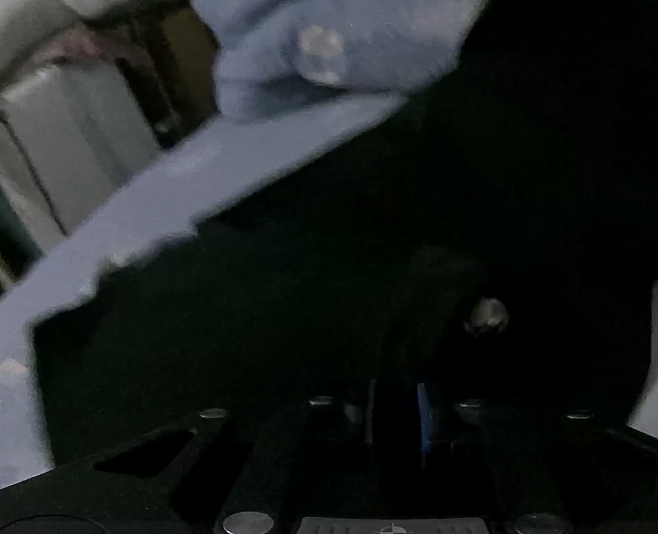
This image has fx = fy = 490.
[request] what is distance of the duvet at (333, 12) to the camera
[centimeters] Round it.
[reply] About 52 centimeters.
[request] what is distance of the black garment at (531, 137) to the camera
[centimeters] Round it.
[reply] About 21 centimeters.
[request] what is distance of pixel (60, 76) to the camera
[centimeters] Round it.
[reply] About 92 centimeters.
